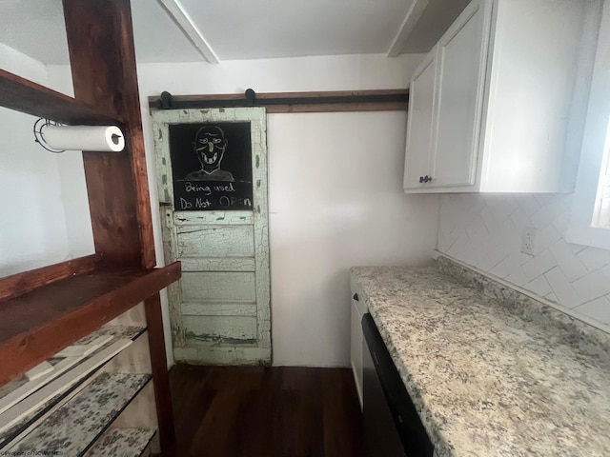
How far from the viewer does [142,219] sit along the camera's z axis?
1074mm

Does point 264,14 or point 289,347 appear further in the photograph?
point 289,347

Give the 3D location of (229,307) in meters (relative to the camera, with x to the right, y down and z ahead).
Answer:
(-0.60, 0.63, 1.93)

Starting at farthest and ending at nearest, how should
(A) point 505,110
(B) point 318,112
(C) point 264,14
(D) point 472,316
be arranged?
(B) point 318,112, (C) point 264,14, (D) point 472,316, (A) point 505,110

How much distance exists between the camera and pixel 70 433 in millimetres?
916

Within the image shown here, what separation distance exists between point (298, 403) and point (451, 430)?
56.1 inches

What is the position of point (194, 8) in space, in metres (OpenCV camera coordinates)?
(-0.56, -1.12, 1.23)

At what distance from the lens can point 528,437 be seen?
1.71 feet

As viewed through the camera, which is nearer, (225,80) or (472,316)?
(472,316)

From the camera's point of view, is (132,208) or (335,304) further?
(335,304)

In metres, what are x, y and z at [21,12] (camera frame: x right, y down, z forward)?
(-1.45, -1.10, 1.24)

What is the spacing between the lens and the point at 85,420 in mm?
959

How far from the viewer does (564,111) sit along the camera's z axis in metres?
0.86

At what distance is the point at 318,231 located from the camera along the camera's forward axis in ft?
6.12

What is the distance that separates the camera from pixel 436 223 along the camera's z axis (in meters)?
1.83

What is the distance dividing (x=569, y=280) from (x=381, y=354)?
758 mm

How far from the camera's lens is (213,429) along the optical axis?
4.92 ft

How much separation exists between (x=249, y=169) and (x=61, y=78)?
1.55 metres

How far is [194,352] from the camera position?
6.52 ft

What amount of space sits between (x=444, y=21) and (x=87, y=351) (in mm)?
2318

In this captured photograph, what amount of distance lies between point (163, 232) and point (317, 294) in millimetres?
1299

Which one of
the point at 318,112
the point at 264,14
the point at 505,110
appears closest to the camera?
the point at 505,110

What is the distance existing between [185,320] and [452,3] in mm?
2643
